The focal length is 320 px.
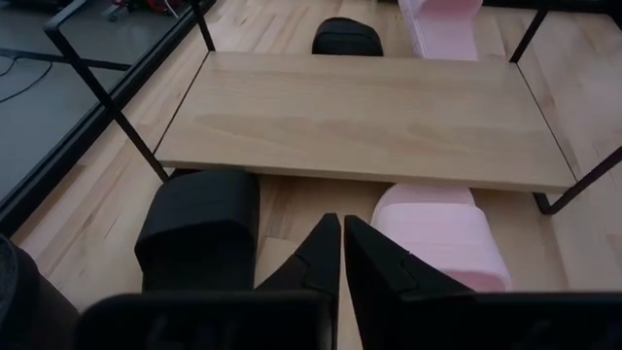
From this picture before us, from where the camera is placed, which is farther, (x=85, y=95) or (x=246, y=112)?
(x=85, y=95)

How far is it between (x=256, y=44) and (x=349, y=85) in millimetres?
245

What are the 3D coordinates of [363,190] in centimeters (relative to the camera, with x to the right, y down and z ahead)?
(5.6, 1.3, 35.1)

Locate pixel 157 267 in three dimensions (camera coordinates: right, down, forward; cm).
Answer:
(-12.4, 7.1, 24.9)

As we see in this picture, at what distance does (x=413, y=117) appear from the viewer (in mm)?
345

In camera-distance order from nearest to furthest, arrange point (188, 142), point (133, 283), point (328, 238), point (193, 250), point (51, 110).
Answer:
point (328, 238), point (193, 250), point (133, 283), point (188, 142), point (51, 110)

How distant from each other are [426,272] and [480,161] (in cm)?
27.6

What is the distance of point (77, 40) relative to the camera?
2307 millimetres

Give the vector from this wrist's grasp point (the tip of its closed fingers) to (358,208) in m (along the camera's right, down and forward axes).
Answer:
(0.038, 0.013, 0.227)

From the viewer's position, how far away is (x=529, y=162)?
0.30 meters

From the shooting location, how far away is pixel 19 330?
186mm

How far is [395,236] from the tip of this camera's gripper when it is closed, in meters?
0.16

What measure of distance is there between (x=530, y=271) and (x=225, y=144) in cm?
31.9

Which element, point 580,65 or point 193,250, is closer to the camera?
point 193,250

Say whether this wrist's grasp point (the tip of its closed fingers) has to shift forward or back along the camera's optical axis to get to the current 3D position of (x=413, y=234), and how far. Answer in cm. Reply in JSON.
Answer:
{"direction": "forward", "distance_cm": 14.6}

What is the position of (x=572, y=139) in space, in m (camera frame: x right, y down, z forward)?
(0.328, -0.049, 0.394)

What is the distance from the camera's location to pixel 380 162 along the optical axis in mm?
305

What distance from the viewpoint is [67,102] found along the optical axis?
183.7cm

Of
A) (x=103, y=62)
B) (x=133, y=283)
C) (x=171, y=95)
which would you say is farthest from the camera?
(x=103, y=62)

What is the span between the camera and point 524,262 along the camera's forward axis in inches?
11.69

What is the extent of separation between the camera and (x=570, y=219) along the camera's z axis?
1.066 feet

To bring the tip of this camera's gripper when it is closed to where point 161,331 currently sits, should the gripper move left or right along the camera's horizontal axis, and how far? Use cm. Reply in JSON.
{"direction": "left", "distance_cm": 2.7}

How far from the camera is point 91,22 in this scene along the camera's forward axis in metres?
2.47

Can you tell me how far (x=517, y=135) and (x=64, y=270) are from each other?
1.542 ft

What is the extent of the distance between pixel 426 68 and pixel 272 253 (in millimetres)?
295

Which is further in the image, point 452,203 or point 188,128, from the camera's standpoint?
point 188,128

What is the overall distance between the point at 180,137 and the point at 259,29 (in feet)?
1.10
